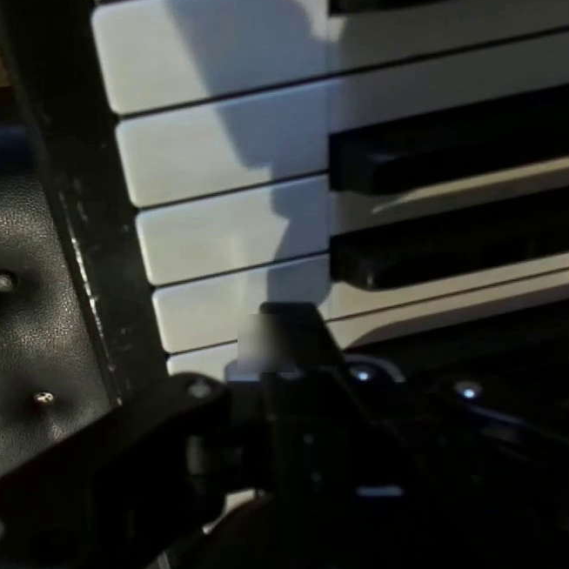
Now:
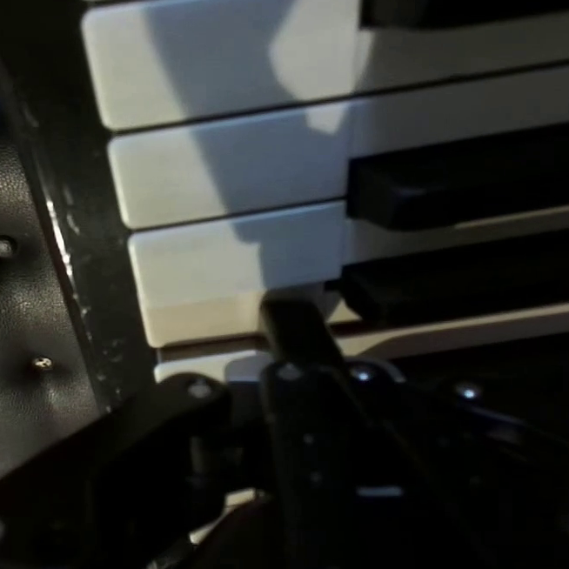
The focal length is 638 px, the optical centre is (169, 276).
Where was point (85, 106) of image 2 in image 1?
[95, 97]
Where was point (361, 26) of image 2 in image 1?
[330, 13]
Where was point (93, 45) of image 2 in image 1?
[102, 39]
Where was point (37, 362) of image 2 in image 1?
[39, 397]
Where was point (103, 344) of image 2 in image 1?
[112, 334]
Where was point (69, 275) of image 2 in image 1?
[80, 269]
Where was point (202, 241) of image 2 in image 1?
[203, 217]
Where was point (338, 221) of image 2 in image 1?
[323, 194]
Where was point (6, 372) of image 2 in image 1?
[8, 409]
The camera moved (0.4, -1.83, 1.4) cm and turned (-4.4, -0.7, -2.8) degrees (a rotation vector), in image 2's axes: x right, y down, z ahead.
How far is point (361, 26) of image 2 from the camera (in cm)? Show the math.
Same point in image 1: (330, 13)
Lens distortion: small
Without the rotation = (330, 13) rotated by (4.4, 0.7, 2.8) degrees = (359, -38)
Shift in y = -38 - 26 = -64 px
Pixels from centre = -38 - 276 = -314 px
Depth = (focal length · move down - pixels from centre · move ahead) / shift = (638 · (-1.83) - (-314) · 1.4) / (-64) = (-1167.54 - (-439.6)) / (-64) = -727.94 / (-64) = 11.4 cm
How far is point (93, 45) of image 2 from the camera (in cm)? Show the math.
Same point in image 1: (102, 39)
Lens distortion: small
Without the rotation = (102, 39) rotated by (4.4, 0.7, 2.8) degrees = (121, -21)
Shift in y = -21 - 45 = -66 px
Pixels from centre = -21 - 276 = -297 px
Depth = (focal length · move down - pixels from centre · move ahead) / shift = (638 · (-1.83) - (-297) · 1.4) / (-66) = (-1167.54 - (-415.8)) / (-66) = -751.74 / (-66) = 11.4 cm
